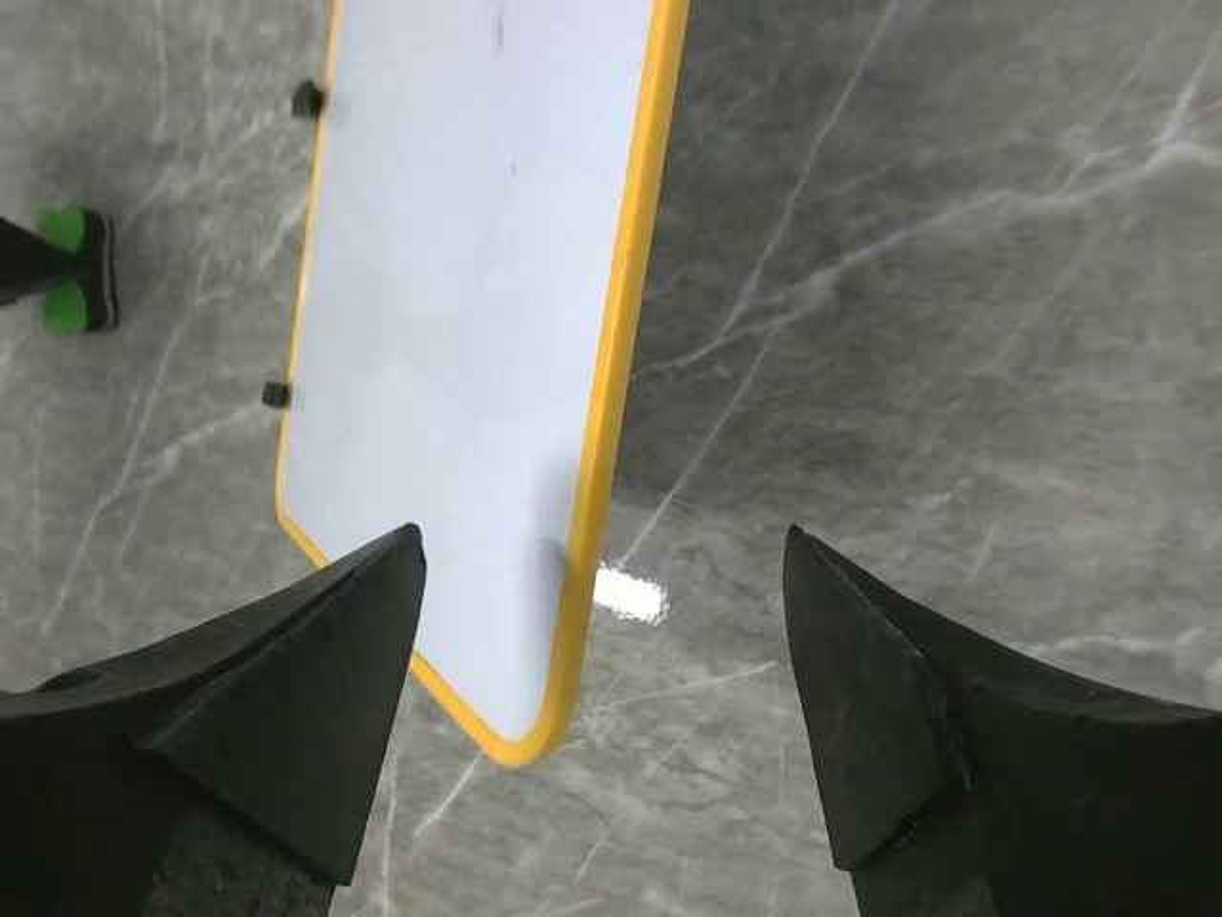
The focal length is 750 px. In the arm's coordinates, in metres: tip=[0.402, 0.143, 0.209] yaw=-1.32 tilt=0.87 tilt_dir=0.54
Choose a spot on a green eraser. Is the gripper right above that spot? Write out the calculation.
Green eraser: pixel (81, 268)
Where the gripper would land: (616, 540)
Gap right in the image ≈ -0.384 m
Gap up in the image ≈ 0.111 m
Image right, in the arm's axes = (cos(yaw), sin(yaw)) = (cos(-1.32), sin(-1.32)) = (0.248, -0.969)
Image up, in the arm's axes = (-sin(yaw), cos(yaw)) = (0.969, 0.248)
Move = gap right × image right + gap up × image up = -0.384 × (0.248, -0.969) + 0.111 × (0.969, 0.248) = (0.012, 0.400) m
New position = tip + move = (0.402, 0.143) + (0.012, 0.400) = (0.414, 0.543) m
Distance to move = √(0.012² + 0.400²) = 0.400 m
Lined up (within 0.02 m)? 0.400 ≥ 0.02, so no
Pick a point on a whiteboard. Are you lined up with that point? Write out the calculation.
Whiteboard: pixel (459, 289)
Where the gripper would land: (616, 540)
Gap right in the image ≈ -0.066 m
Gap up in the image ≈ 0.063 m
Image right, in the arm's axes = (cos(yaw), sin(yaw)) = (cos(-1.32), sin(-1.32)) = (0.248, -0.969)
Image up, in the arm's axes = (-sin(yaw), cos(yaw)) = (0.969, 0.248)
Move = gap right × image right + gap up × image up = -0.066 × (0.248, -0.969) + 0.063 × (0.969, 0.248) = (0.045, 0.080) m
New position = tip + move = (0.402, 0.143) + (0.045, 0.080) = (0.447, 0.223) m
Distance to move = √(0.045² + 0.080²) = 0.092 m
Lined up (within 0.02 m)? 0.092 ≥ 0.02, so no
